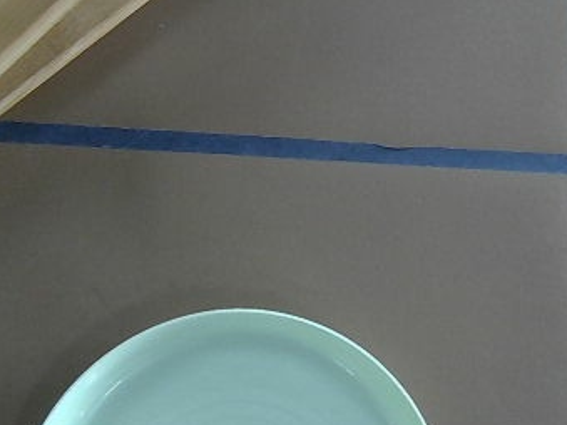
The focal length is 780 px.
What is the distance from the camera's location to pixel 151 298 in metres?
0.356

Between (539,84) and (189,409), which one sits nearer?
(189,409)

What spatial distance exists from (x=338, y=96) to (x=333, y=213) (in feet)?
0.184

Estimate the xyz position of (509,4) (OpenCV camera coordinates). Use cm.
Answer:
(11.1, -10.2, 37.9)

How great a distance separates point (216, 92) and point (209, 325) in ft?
0.356

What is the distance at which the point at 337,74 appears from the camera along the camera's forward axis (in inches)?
14.65

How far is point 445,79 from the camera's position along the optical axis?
0.374 metres

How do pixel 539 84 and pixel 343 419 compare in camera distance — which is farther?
pixel 539 84

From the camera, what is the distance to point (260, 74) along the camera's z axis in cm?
37.0

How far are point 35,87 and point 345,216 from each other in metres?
0.152

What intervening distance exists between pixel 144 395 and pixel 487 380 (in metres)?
0.157

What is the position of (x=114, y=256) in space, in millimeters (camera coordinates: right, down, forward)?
(-76, 20, 358)

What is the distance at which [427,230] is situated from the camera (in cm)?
36.6

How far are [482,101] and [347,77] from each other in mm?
67

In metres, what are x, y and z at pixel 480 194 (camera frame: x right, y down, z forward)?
(0.095, -0.009, 0.370)

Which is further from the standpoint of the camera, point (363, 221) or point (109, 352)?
point (363, 221)

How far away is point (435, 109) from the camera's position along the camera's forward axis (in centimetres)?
37.2

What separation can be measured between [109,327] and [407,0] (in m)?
0.208

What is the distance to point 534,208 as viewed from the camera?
370 mm

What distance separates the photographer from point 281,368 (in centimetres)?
34.8

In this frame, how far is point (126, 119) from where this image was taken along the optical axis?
0.365 metres
